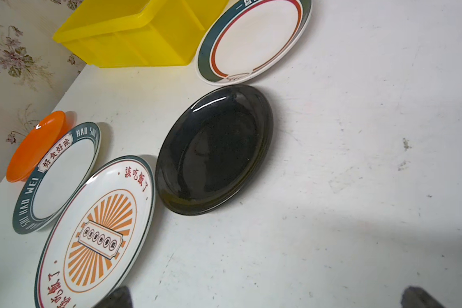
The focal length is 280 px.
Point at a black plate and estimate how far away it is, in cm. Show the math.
Position in the image: (211, 154)
Edge pixels: (164, 204), (262, 94)
Size in pixels = sqrt((262 - 164)**2 + (204 - 94)**2) = 147 px
Actual size ~ 14.6 cm
Depth = focal length * actual size / size in pixels = 280 * 14.6 / 147 = 27.8 cm
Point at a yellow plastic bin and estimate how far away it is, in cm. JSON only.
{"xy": [124, 29], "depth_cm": 40.5}
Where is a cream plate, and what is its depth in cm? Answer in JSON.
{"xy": [96, 238], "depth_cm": 33.0}
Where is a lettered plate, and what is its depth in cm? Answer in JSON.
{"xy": [261, 26], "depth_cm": 38.9}
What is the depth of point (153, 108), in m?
0.429
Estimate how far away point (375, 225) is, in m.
0.197
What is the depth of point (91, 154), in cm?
43.8
